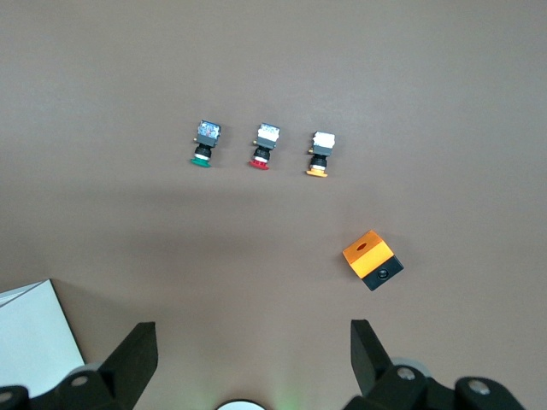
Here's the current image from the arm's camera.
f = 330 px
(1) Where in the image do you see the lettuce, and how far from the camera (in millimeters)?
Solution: Not found
